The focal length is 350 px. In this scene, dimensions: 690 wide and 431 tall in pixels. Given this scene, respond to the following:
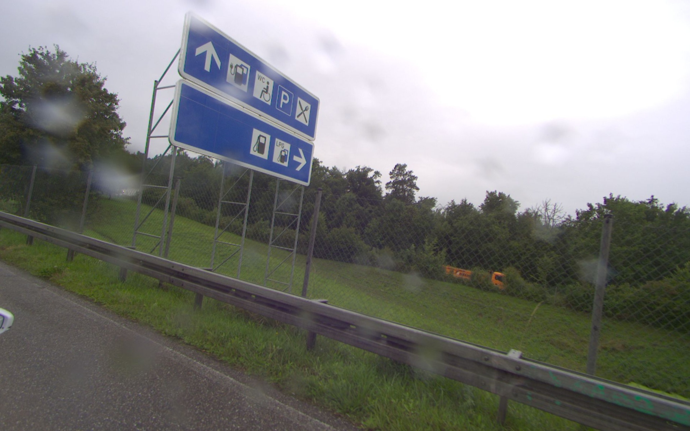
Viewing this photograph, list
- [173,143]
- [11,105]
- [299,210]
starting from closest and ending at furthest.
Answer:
[173,143]
[11,105]
[299,210]

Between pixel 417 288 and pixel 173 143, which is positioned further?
pixel 417 288

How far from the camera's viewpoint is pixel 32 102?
20.0 meters

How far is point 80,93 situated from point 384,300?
93.8ft

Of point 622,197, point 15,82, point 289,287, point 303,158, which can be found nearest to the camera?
point 303,158

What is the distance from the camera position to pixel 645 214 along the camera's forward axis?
48962 mm

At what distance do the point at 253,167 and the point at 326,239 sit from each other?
41.9m

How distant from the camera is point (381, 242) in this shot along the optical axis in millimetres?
66489

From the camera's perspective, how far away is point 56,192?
23.0 m

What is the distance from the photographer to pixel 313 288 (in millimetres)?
35387

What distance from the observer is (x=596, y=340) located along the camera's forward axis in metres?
30.0

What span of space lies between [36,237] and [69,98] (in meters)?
20.8

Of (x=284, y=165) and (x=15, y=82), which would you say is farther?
(x=15, y=82)

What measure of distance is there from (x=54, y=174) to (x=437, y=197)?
6854 centimetres

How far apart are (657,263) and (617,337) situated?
21737 millimetres

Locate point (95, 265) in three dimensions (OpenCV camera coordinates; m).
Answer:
(-5.06, 0.78, 7.15)

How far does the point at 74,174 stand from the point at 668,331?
46.6 m

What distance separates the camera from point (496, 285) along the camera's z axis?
44756 millimetres

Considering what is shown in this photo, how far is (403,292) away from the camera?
3966 centimetres

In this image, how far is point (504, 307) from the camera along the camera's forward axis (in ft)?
116

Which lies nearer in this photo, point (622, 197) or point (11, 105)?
point (11, 105)

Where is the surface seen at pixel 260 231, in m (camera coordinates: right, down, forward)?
(-14.23, 0.98, 58.62)

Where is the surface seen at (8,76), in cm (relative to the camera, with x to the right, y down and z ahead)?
(-1994, -846, 2092)
